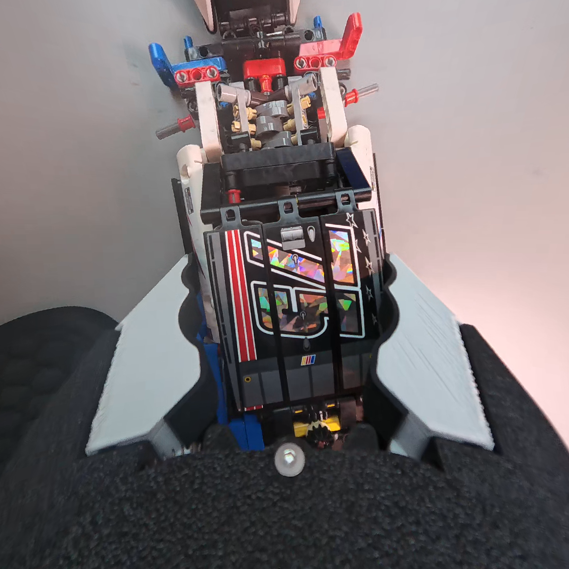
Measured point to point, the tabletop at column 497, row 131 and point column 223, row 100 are 18.0 centimetres apart.
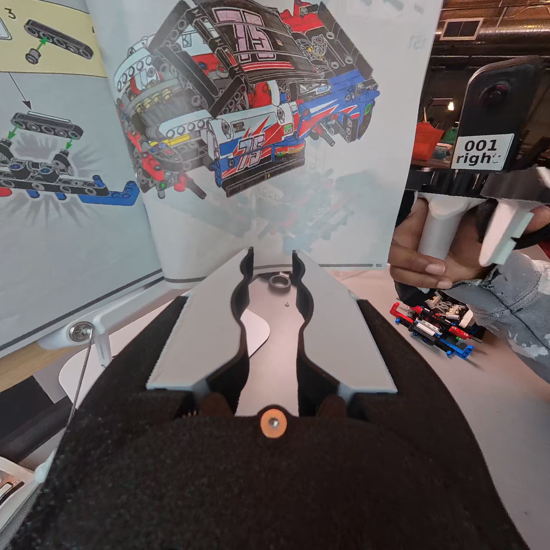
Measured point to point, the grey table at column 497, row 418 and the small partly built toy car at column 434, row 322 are 13.4 centimetres apart.
